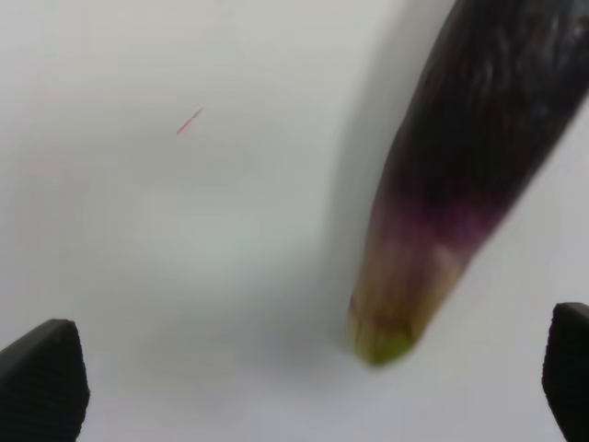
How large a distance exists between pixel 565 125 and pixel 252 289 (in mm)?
111

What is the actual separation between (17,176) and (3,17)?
0.178ft

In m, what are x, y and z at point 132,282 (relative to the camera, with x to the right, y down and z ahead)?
(-0.061, 0.022, 0.207)

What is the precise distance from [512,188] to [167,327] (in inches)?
5.13

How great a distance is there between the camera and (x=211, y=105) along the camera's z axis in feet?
0.60

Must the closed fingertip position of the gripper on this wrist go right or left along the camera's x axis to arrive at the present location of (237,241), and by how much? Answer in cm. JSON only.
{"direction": "left", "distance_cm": 2.4}

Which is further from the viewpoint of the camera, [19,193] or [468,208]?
[19,193]

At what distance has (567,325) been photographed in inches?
4.33

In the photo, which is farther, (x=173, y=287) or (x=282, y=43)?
(x=173, y=287)

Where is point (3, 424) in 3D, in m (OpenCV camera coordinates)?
(-0.047, 0.032, 0.091)

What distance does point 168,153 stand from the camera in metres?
0.19

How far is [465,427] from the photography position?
19.4 centimetres

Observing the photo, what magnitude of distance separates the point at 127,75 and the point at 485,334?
145 millimetres

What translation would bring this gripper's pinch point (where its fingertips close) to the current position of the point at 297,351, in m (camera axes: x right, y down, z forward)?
(-0.004, 0.018, 0.080)

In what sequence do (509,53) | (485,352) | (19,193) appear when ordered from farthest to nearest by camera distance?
(19,193), (485,352), (509,53)

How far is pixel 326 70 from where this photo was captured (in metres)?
0.17

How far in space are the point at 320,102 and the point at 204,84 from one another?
3.8 centimetres

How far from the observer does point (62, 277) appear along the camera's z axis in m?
0.21

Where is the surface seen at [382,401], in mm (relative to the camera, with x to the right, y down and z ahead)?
(30, 63, 198)

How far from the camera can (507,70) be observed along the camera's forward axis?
0.13 meters

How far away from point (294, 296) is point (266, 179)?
0.04 m

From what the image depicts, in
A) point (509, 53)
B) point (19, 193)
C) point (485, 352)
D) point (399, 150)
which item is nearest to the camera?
point (509, 53)

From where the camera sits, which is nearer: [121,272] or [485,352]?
[485,352]

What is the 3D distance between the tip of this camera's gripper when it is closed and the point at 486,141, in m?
0.07

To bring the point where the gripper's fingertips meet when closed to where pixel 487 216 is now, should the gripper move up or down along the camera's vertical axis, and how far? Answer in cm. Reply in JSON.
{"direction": "up", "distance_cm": 2.9}

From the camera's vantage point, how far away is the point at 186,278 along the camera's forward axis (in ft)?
0.66

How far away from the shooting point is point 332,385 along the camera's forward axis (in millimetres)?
200
